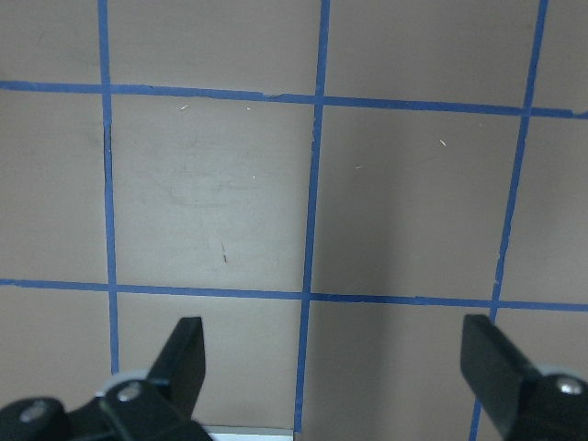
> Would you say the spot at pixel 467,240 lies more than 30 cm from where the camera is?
Yes.
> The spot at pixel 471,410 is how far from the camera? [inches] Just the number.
22.8
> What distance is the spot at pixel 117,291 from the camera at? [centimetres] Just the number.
53.2
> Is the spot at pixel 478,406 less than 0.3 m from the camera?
No.
